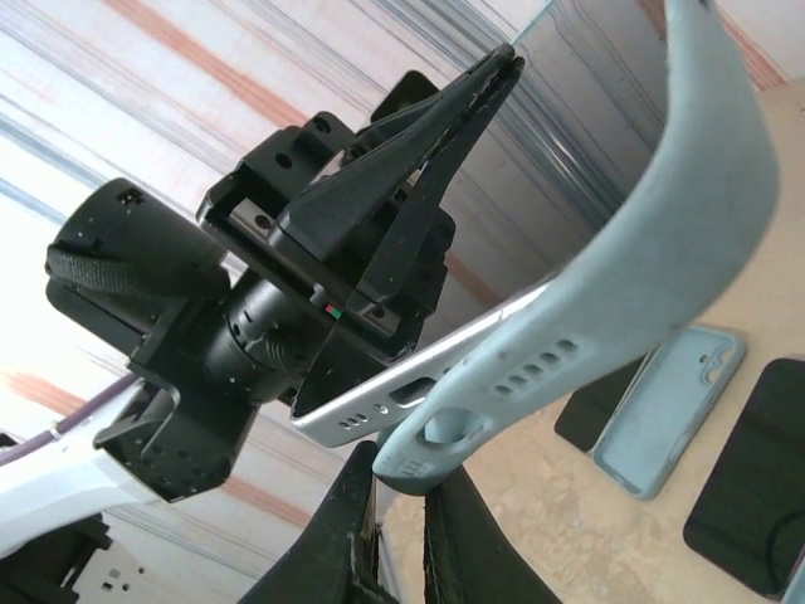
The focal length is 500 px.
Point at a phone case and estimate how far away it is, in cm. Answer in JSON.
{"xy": [669, 399], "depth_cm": 41.5}
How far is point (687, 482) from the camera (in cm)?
36.4
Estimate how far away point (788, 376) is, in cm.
33.6
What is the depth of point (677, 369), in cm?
42.6
